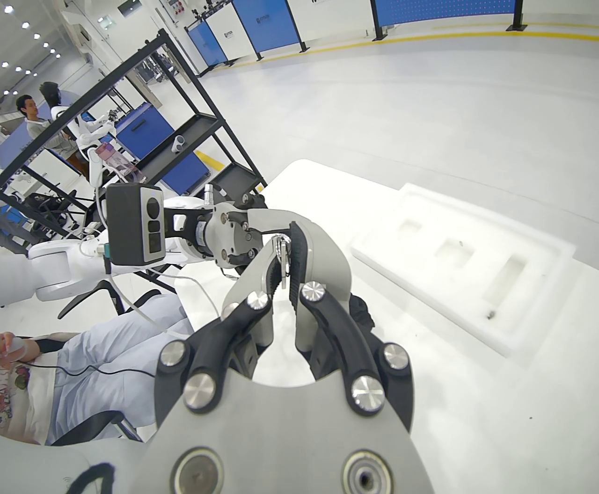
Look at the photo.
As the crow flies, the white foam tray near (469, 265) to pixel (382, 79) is 236.0cm.
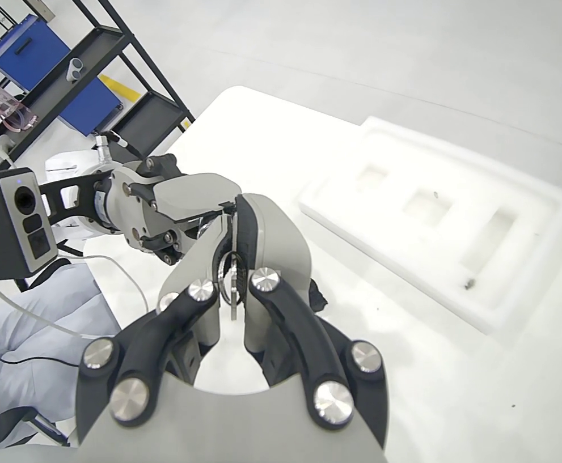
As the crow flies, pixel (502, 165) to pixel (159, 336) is 48.4cm.
